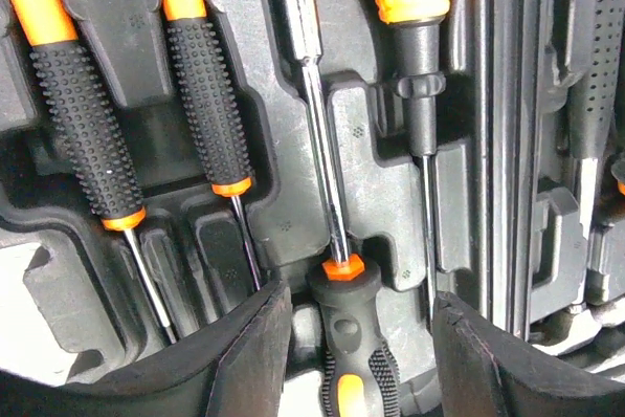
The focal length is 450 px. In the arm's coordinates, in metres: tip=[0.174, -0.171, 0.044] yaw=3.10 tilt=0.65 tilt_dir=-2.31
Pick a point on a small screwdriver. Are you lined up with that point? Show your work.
Small screwdriver: at (86, 125)
Where the gripper would land if lowered vertically: (354, 292)
Error right in the image ≈ -0.067 m
Error up in the image ≈ 0.058 m
Image right, in the arm's axes = (cos(yaw), sin(yaw)) = (cos(3.10), sin(3.10)) = (-0.999, 0.042)
Image up, in the arm's axes = (-sin(yaw), cos(yaw)) = (-0.042, -0.999)
Move = error right · image right + error up · image up = -0.067 · (-0.999, 0.042) + 0.058 · (-0.042, -0.999) = (0.064, -0.061) m
Target = tip + move = (0.174, -0.171) + (0.064, -0.061) = (0.238, -0.232) m
Length of the move = √(0.064² + (-0.061)²) = 0.088 m
Lined up (within 0.02 m)? 0.088 ≥ 0.02, so no
